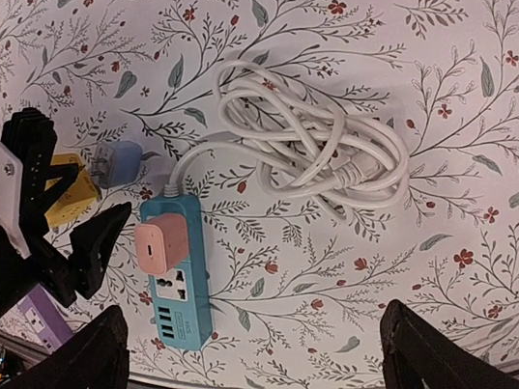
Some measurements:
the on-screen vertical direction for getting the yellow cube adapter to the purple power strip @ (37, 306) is down
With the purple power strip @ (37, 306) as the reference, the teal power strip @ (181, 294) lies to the right in the picture.
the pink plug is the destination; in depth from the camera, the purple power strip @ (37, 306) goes closer
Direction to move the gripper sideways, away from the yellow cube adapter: right.
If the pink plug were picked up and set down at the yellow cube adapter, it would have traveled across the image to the left.
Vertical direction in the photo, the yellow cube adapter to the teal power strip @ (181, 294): down.
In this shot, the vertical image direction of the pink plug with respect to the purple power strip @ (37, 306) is up.
